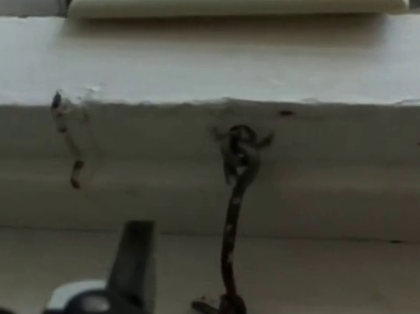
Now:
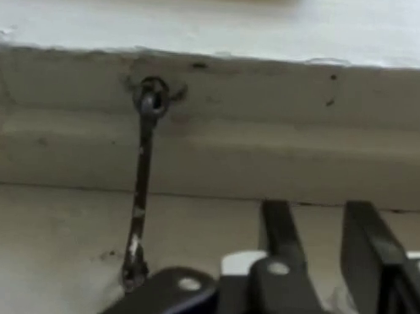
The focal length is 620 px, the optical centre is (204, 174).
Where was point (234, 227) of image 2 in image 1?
[328, 266]
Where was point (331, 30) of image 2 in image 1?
[419, 69]
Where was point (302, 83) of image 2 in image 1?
[393, 125]
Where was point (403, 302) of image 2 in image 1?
on the gripper
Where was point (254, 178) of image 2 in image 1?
[343, 219]
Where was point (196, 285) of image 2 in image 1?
on the gripper
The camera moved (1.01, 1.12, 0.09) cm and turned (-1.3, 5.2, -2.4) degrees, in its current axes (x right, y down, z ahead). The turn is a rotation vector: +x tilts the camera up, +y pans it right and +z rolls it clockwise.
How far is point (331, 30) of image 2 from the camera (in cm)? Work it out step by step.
In image 1: (419, 69)
Lens distortion: small
Without the rotation = (419, 69) rotated by (1.3, -5.2, 2.4) degrees = (363, 65)
Disparity in y = 65 - 30 = 35 px
Pixels from centre = 65 - 174 = -109 px
Depth = (focal length * move down - pixels from centre * move ahead) / disparity = (620 * 1.12 - (-109) * 0.09) / 35 = (694.4 - (-9.81)) / 35 = 704.21 / 35 = 20.1 cm
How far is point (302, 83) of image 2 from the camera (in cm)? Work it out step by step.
In image 1: (393, 125)
Lens distortion: small
Without the rotation = (393, 125) rotated by (1.3, -5.2, 2.4) degrees = (335, 119)
Disparity in y = 119 - 83 = 36 px
Pixels from centre = 119 - 174 = -55 px
Depth = (focal length * move down - pixels from centre * move ahead) / disparity = (620 * 1.12 - (-55) * 0.09) / 36 = (694.4 - (-4.95)) / 36 = 699.35 / 36 = 19.4 cm
